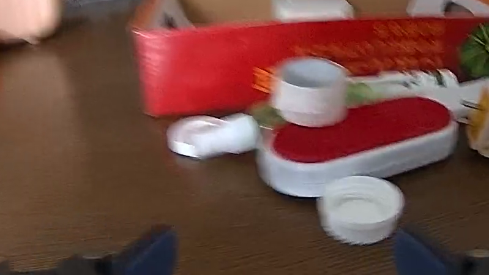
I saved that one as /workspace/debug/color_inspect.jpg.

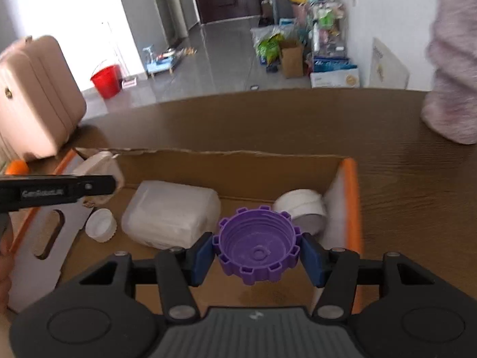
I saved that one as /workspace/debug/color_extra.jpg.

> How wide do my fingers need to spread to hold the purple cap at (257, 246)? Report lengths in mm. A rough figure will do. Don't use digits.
Forty-five millimetres
